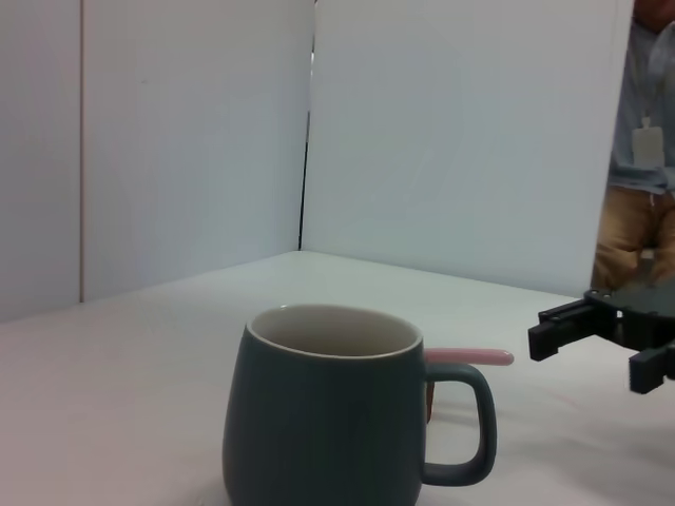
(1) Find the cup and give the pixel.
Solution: column 334, row 410
